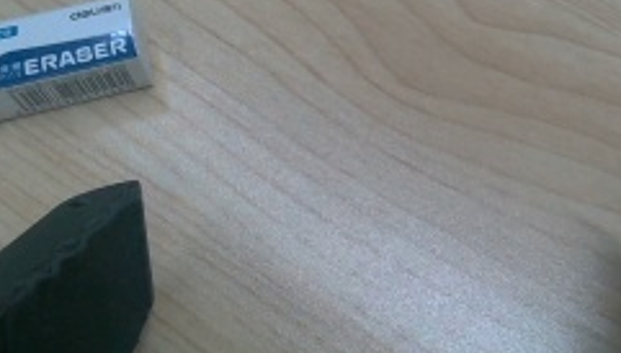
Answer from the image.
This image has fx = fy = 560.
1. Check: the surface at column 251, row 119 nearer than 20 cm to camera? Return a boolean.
true
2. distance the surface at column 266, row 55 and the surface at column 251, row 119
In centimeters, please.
Estimated: 1.7 cm.
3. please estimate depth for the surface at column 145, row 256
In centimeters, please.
It's 8.6 cm away.
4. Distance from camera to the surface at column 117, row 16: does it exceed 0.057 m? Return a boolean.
true
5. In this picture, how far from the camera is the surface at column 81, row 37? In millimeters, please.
Approximately 117 mm.
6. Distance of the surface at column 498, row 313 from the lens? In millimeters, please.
I'd say 98 mm.
